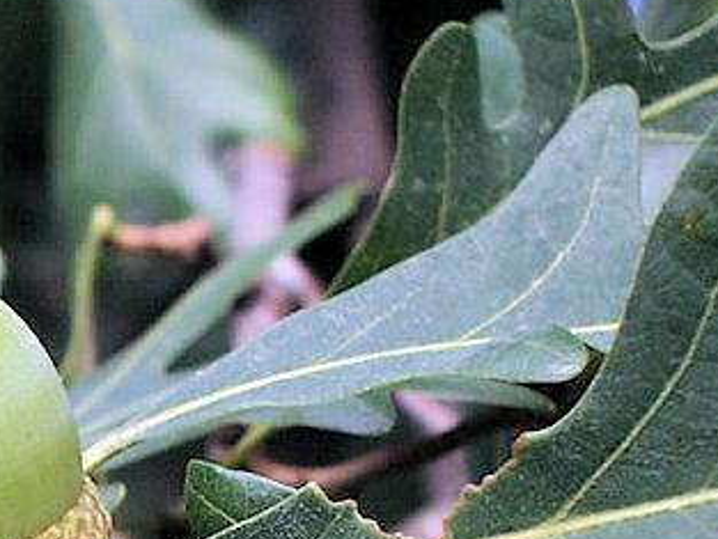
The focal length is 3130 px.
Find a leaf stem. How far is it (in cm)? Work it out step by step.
Pixel: (86, 297)
Edges: (69, 384), (99, 205)
Span in the image = √((99 - 69)² + (384 - 205)²) = 181 px
Actual span ≈ 1.6 cm
Distance = focal length × actual span / span in the image = 3130 × 1.6 / 181 = 27.7 cm
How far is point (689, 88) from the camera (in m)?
0.23
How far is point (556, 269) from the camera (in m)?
0.20
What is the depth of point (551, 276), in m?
0.20
